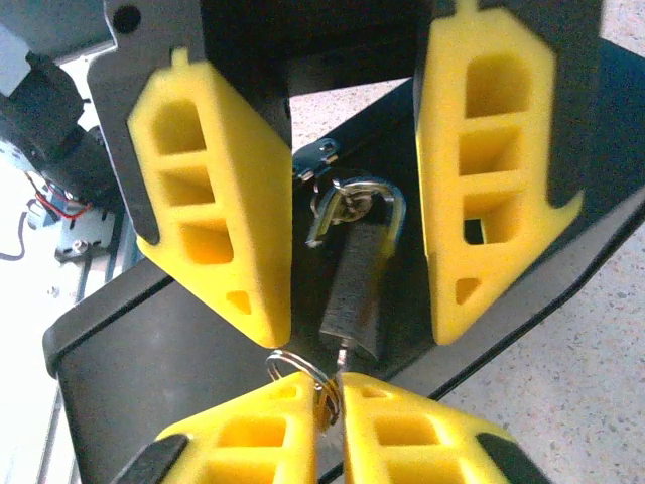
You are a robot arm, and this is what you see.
Aligning the claw with the little metal hasp located at (320, 153) in the gripper's own frame takes 0.3 centimeters left and 3.8 centimeters up.
The forward offset of the little metal hasp located at (320, 153) from the gripper's fingertips along the approach axis is 7.9 centimeters.
The planar move that aligns the end effector with the small padlock located at (355, 277) is 0.7 centimeters right and 1.5 centimeters up.
The straight-line distance between the gripper tips and the short silvery key located at (344, 355) is 1.4 centimeters.
